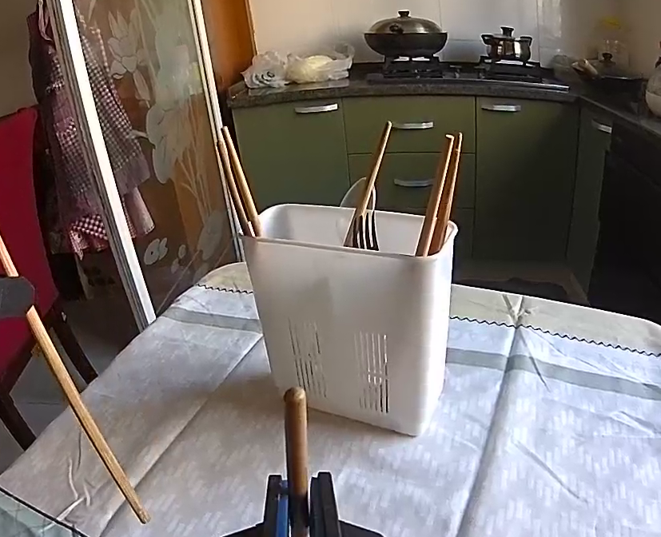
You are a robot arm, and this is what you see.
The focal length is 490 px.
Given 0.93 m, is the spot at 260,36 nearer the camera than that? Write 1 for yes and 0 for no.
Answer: 0
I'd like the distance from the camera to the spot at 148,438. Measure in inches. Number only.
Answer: 15.2
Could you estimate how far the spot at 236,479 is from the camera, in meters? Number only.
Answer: 0.340
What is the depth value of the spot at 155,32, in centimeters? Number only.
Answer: 121.1
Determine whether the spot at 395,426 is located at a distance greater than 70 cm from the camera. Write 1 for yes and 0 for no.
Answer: 0
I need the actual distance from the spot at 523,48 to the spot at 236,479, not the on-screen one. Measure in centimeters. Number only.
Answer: 197.6
